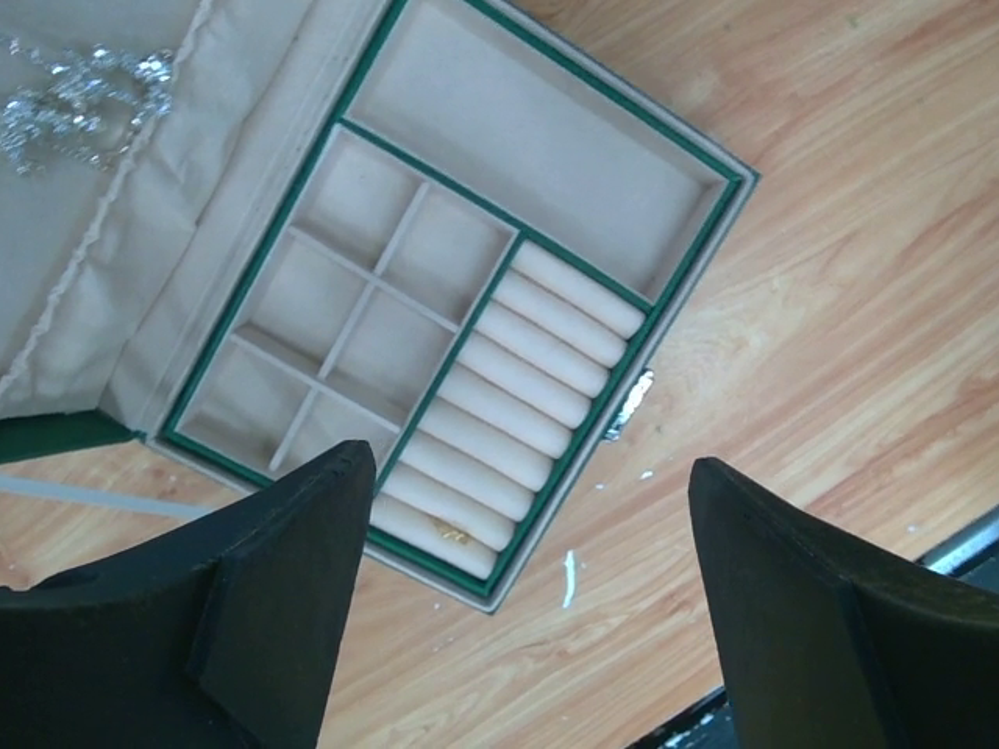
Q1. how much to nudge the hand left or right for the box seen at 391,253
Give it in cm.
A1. 6.0 cm left

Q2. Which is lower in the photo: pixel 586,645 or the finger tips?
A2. pixel 586,645

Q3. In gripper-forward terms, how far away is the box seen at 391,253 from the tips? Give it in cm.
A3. 13.5 cm

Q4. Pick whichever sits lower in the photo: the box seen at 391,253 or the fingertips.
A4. the fingertips

